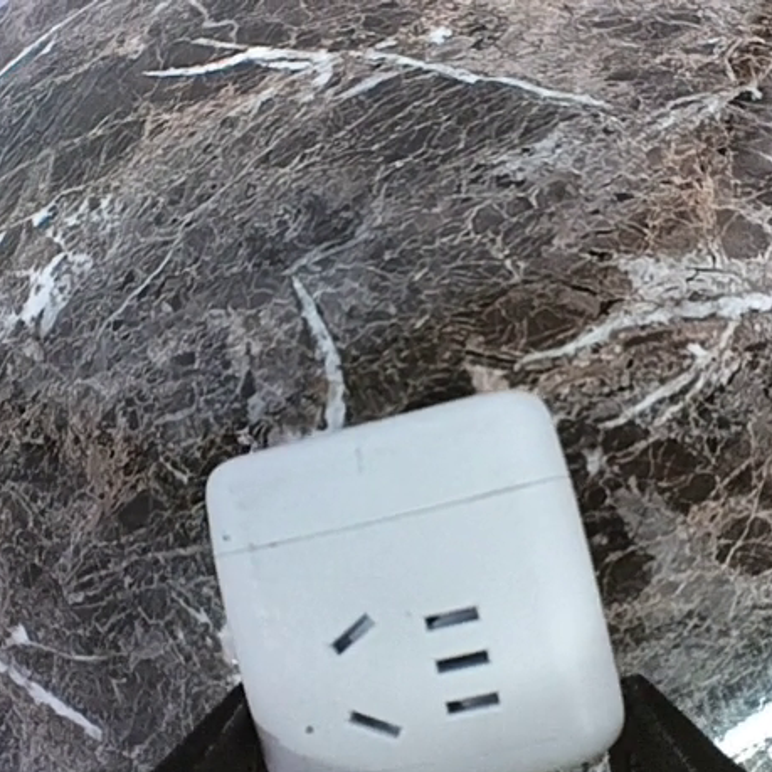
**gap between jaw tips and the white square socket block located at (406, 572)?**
0.03 m

